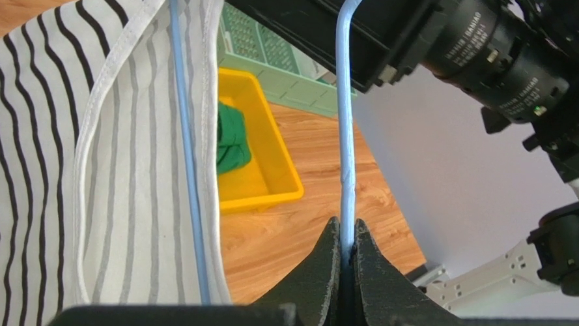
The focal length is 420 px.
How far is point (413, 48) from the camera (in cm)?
21.8
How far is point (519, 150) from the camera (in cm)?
85.2
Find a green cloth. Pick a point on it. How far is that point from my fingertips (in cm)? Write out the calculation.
Where the fingertips would meet: pixel (347, 225), depth ~ 14.9 cm
Green cloth: pixel (232, 140), depth ~ 66.1 cm
Ahead = object depth - fingertip depth = 66.1 - 14.9 = 51.2 cm
Right of the fingertips ~ -18.3 cm
Down from the fingertips ~ -6.8 cm
Total distance = sqrt(ahead**2 + right**2 + down**2) = sqrt(51.2**2 + (-18.3)**2 + (-6.8)**2) = 54.8 cm
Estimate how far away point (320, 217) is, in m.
0.790
